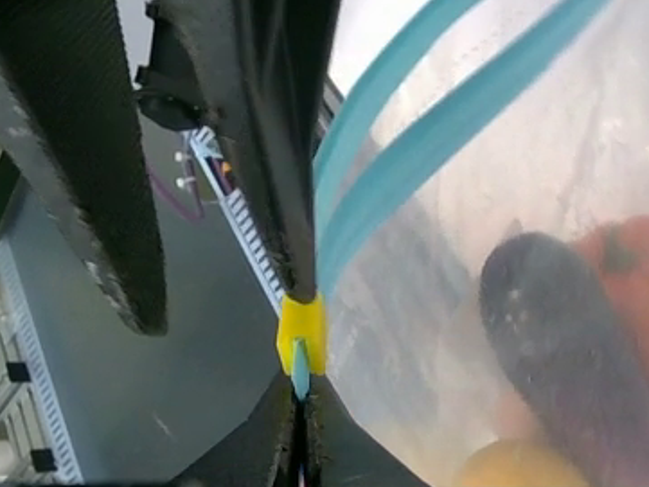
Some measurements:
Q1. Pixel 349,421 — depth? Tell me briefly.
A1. About 11 cm from the camera.

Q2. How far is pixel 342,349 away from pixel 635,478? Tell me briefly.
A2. About 23 cm.

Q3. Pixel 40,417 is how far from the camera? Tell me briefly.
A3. Its depth is about 83 cm.

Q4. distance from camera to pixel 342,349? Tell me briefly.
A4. I'd say 54 cm.

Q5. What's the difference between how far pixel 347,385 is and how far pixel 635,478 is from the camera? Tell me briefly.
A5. 14 cm.

